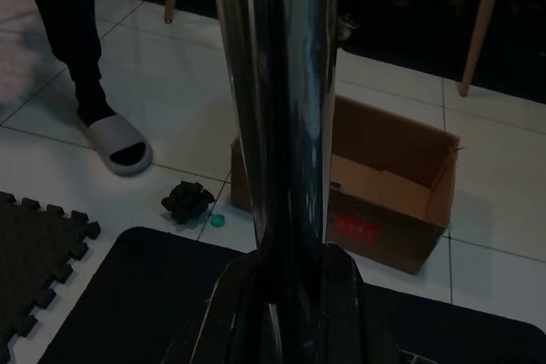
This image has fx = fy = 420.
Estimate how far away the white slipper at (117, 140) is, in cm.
89.2
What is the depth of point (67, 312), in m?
0.68
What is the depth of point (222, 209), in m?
0.87
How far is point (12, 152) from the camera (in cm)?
87.4
